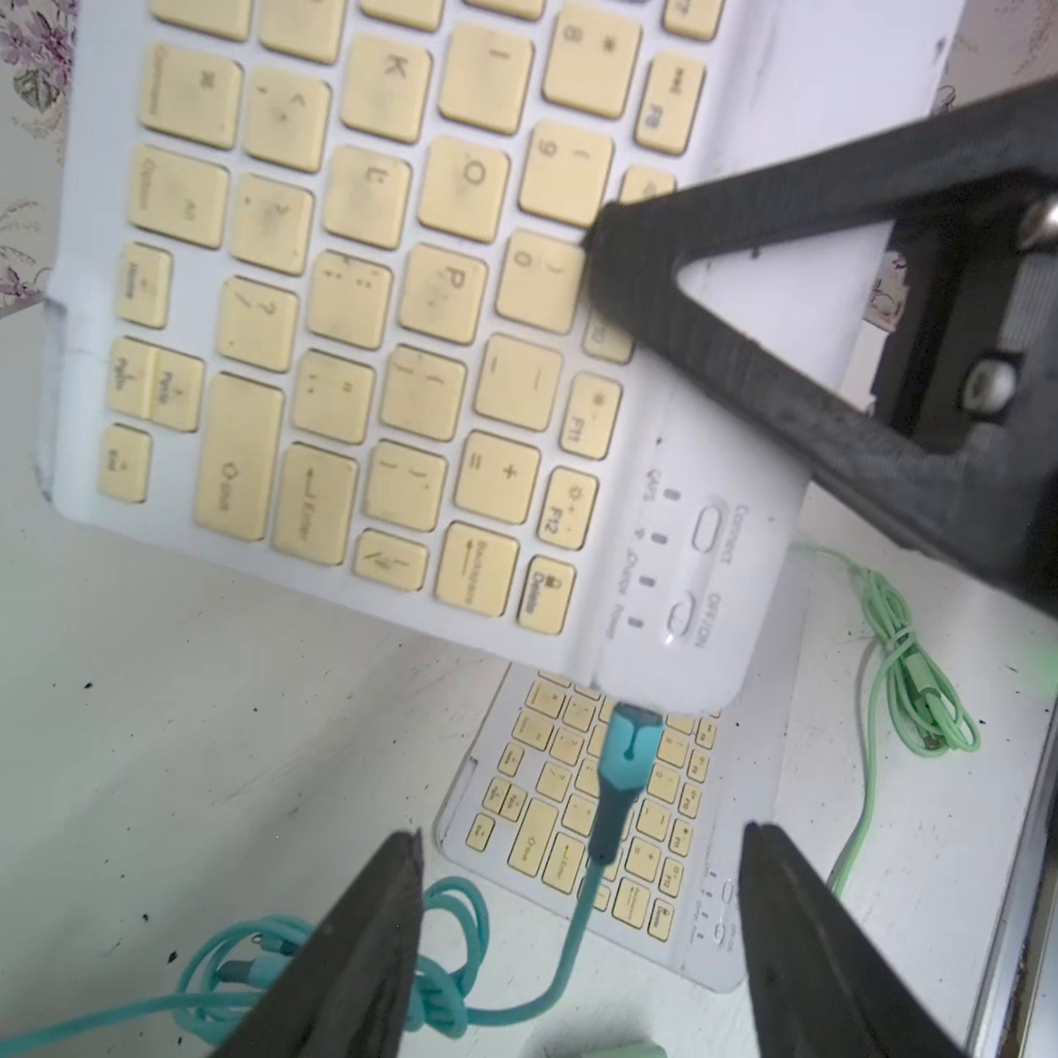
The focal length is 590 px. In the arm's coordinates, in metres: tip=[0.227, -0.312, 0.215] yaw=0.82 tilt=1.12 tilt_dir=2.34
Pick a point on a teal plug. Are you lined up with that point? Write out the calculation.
Teal plug: at (629, 746)
Going straight down, the gripper lands at: (546, 949)
Gap right in the image ≈ 0.008 m
Gap up in the image ≈ 0.020 m
Image right, in the arm's axes = (cos(yaw), sin(yaw)) = (cos(0.82), sin(0.82)) = (0.682, 0.731)
Image up, in the arm's axes = (-sin(yaw), cos(yaw)) = (-0.731, 0.682)
Move = gap right * image right + gap up * image up = 0.008 * (0.682, 0.731) + 0.020 * (-0.731, 0.682) = (-0.009, 0.019) m
New position = tip + move = (0.227, -0.312) + (-0.009, 0.019) = (0.218, -0.293) m
Distance to move = sqrt((-0.009)^2 + 0.019^2) = 0.021 m
Lined up (within 0.02 m)? 0.021 >= 0.02, so no
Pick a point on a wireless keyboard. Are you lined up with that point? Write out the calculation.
Wireless keyboard: at (395, 303)
Going straight down, the gripper lands at: (546, 949)
Gap right in the image ≈ -0.040 m
Gap up in the image ≈ 0.079 m
Image right, in the arm's axes = (cos(yaw), sin(yaw)) = (cos(0.82), sin(0.82)) = (0.682, 0.731)
Image up, in the arm's axes = (-sin(yaw), cos(yaw)) = (-0.731, 0.682)
Move = gap right * image right + gap up * image up = -0.040 * (0.682, 0.731) + 0.079 * (-0.731, 0.682) = (-0.085, 0.025) m
New position = tip + move = (0.227, -0.312) + (-0.085, 0.025) = (0.142, -0.287) m
Distance to move = sqrt((-0.085)^2 + 0.025^2) = 0.089 m
Lined up (within 0.02 m)? 0.089 >= 0.02, so no
